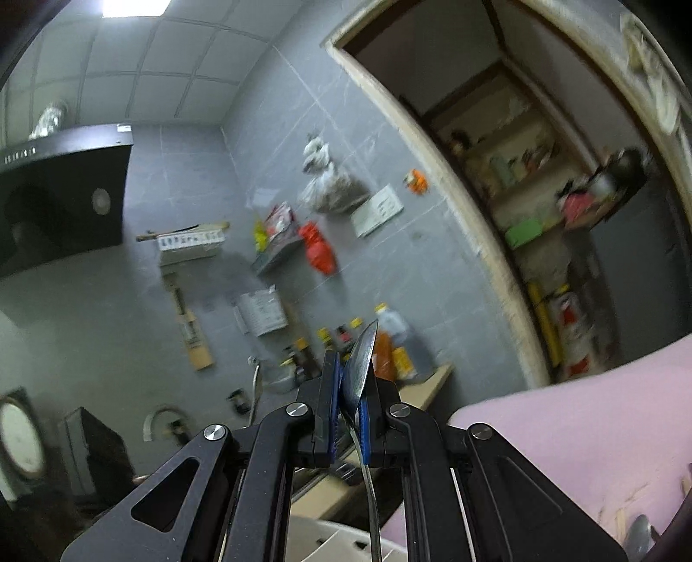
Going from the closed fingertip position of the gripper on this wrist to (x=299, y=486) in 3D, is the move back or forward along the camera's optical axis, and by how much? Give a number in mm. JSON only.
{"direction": "forward", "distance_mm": 284}

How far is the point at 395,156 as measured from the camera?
2.294ft

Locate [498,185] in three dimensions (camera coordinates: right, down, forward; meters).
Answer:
(1.096, -0.732, 1.553)

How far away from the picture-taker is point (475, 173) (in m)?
1.637

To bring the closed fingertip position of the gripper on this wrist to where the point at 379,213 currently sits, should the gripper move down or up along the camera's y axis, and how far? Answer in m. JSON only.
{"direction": "up", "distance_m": 0.260}

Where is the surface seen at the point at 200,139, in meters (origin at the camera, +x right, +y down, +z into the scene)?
(-0.771, -0.803, 1.116)

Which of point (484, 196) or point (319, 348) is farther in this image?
point (484, 196)

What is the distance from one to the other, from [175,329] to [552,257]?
213.2 centimetres

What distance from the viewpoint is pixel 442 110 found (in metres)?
1.608

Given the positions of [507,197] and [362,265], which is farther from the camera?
[507,197]

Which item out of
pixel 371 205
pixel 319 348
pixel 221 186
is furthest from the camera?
pixel 221 186

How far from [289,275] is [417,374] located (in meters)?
0.651

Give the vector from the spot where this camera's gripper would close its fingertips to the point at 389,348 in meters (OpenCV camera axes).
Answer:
(0.127, 0.130, 0.595)

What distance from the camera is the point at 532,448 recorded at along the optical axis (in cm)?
22.0

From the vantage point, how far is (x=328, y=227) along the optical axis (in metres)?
0.908

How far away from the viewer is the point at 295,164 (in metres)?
0.942

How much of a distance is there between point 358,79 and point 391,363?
923 mm

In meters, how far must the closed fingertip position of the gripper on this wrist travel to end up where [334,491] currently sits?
0.387

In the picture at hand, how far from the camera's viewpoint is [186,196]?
956 mm

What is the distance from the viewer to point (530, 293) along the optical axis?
1298 millimetres

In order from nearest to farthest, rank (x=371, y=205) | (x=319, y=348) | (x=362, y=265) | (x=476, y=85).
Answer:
(x=371, y=205) → (x=362, y=265) → (x=319, y=348) → (x=476, y=85)

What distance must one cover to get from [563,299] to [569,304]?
0.244 feet

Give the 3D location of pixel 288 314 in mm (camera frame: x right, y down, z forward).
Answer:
(-223, 106, 1070)

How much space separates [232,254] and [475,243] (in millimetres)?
886

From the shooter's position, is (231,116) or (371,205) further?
(231,116)

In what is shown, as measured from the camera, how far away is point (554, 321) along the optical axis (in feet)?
4.203

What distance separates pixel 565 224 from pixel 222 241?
1870 millimetres
